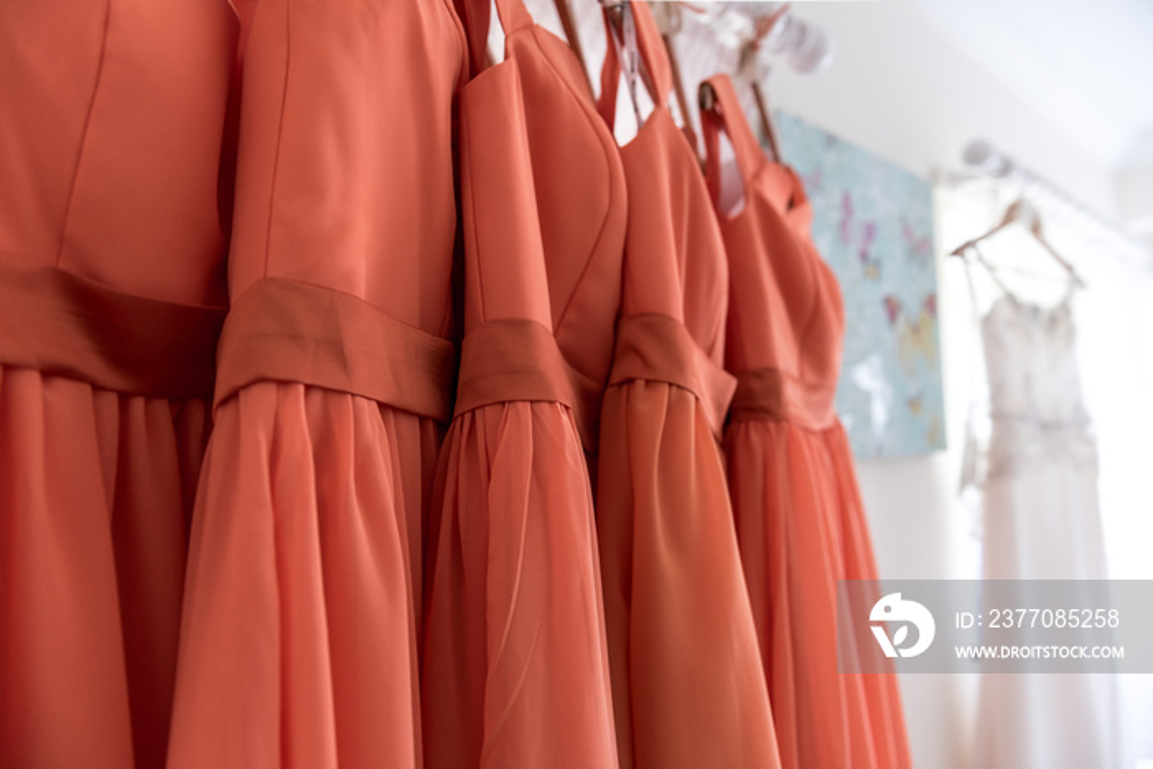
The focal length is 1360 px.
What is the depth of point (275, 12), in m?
1.742
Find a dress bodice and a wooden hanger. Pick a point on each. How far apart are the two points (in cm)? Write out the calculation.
Dress bodice: at (1035, 387), depth ≈ 354.4 cm
Wooden hanger: at (1031, 226), depth ≈ 359.4 cm
Offset in the image plane ≈ 42.8 cm
Depth offset = 359.4 - 354.4 = 5.0 cm
Straight-line distance = sqrt(offset in the image plane^2 + depth offset^2) = sqrt(42.8^2 + 5.0^2) = 43.1 cm
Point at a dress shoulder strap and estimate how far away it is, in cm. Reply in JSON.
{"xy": [733, 130], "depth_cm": 236.9}
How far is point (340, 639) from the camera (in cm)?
165.3
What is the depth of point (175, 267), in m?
1.710
